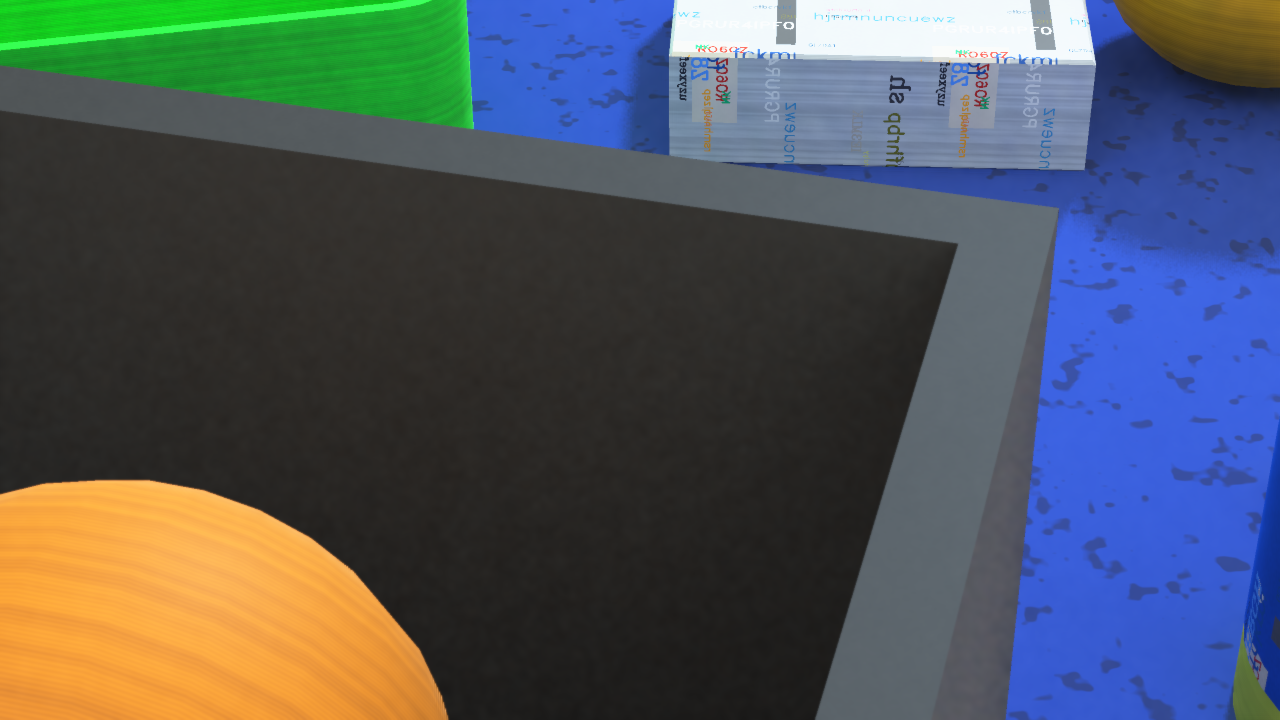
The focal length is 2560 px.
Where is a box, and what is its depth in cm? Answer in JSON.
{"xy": [882, 83], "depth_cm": 56.4}
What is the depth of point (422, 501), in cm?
39.3
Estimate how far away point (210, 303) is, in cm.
38.0
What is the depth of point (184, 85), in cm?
50.9
